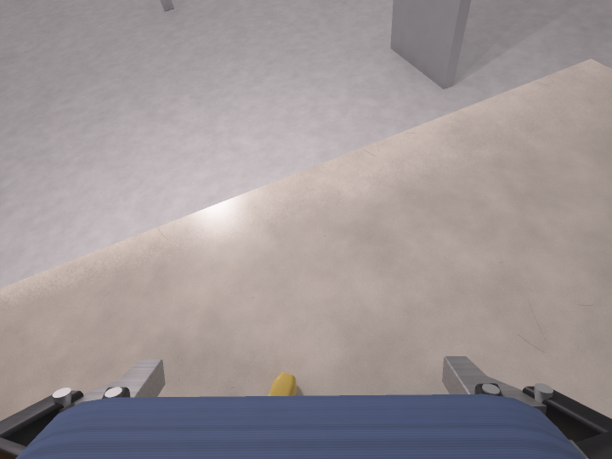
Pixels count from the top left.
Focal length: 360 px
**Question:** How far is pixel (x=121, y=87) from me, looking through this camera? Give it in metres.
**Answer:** 1.93m.

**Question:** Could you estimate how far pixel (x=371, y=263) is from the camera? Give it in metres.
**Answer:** 0.28m.

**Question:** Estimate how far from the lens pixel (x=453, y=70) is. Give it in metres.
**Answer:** 1.50m.

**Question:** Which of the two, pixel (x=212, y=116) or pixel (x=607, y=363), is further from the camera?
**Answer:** Pixel (x=212, y=116).

